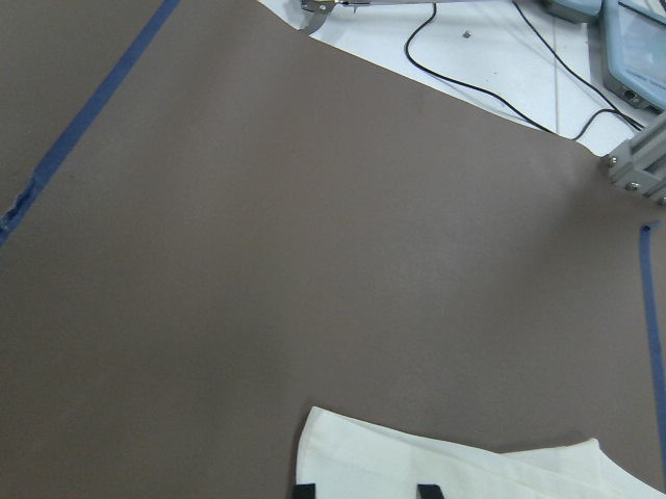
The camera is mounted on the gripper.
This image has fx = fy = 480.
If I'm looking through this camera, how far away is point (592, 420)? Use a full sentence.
From the viewpoint of this photo, point (592, 420) is 0.287 metres away.
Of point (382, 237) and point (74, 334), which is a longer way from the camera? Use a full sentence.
Between point (382, 237) and point (74, 334), the greater distance from the camera belongs to point (382, 237).
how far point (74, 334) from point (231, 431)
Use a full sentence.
The actual distance between point (74, 334) and point (231, 431) is close to 0.087 metres.
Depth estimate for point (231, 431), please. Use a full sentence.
The range from the camera to point (231, 431) is 0.227 metres.
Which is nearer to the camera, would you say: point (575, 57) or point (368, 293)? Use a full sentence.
Of point (575, 57) and point (368, 293), the shallower in depth is point (368, 293).
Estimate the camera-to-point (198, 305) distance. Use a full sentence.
The range from the camera to point (198, 305) is 0.252 metres.
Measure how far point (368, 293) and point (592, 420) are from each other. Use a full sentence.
The straight-line distance between point (368, 293) and point (592, 420) is 0.154 metres.
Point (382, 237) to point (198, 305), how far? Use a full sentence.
The distance separating point (382, 237) and point (198, 305) is roughly 0.121 metres.
